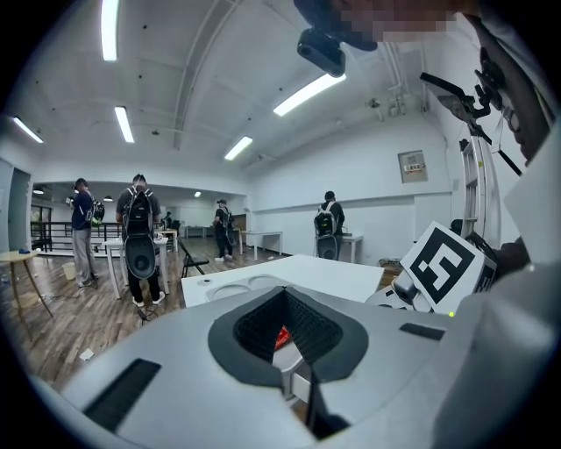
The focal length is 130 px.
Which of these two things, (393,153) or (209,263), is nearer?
(393,153)

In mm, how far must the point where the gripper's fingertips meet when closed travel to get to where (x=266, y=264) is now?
679

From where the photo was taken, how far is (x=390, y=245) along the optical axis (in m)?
1.98

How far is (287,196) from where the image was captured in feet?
11.68

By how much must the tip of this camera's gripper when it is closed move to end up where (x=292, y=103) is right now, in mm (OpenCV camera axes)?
(139, -1799, 1479)

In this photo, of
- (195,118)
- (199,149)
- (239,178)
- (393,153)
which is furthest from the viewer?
(239,178)

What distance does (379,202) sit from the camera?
6.838 feet

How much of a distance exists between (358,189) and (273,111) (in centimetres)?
231.8

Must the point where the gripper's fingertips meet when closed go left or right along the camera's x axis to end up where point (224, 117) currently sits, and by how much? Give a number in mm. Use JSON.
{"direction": "left", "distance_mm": 1307}

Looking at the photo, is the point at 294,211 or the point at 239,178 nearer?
the point at 294,211

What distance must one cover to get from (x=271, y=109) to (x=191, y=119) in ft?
5.84

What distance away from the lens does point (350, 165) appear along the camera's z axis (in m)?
2.35

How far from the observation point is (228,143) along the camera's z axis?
3314 mm

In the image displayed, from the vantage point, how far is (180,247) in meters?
4.12

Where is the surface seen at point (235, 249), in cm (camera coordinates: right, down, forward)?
(-162.4, 98.9, 437.4)

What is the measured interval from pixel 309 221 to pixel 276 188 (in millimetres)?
1448

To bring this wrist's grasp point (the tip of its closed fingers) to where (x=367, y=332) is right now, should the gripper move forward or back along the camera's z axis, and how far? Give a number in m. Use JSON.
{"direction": "back", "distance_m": 0.064}

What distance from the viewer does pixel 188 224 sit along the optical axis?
16.156 ft

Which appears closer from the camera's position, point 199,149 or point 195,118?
point 195,118

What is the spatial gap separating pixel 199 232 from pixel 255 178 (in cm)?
342.1

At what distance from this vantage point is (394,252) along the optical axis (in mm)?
1932

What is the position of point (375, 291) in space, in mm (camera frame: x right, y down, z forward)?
(329, 250, 378)

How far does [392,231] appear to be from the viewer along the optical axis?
6.412 ft

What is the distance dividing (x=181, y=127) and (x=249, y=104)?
174.6 centimetres

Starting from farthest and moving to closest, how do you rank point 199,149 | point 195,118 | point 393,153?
point 199,149, point 195,118, point 393,153

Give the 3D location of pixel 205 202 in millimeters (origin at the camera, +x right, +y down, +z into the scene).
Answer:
(-3367, -824, 5302)

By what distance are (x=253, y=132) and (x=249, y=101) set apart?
90.0 cm
